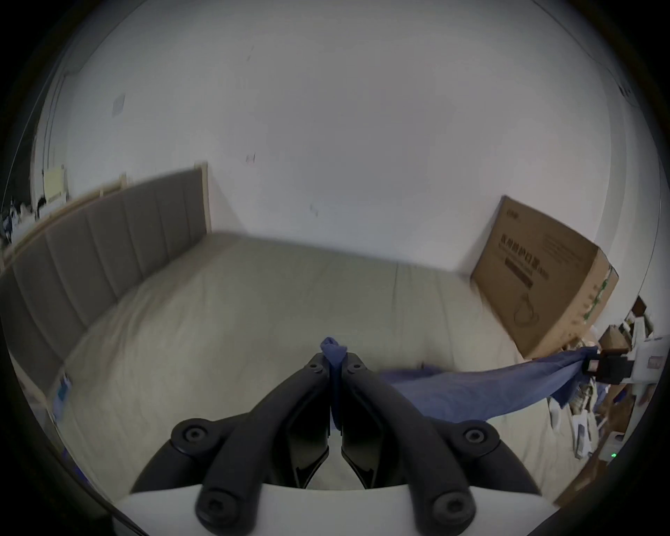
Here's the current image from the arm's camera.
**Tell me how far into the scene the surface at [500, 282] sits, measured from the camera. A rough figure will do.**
Approximately 0.72 m

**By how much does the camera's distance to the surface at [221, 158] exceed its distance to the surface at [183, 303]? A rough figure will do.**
Approximately 0.29 m

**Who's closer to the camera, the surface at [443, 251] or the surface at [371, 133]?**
The surface at [371, 133]

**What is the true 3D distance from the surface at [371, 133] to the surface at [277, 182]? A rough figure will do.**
Approximately 0.46 m

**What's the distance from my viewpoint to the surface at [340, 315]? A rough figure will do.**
Approximately 0.57 m

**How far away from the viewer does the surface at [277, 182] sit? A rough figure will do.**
Approximately 0.83 m

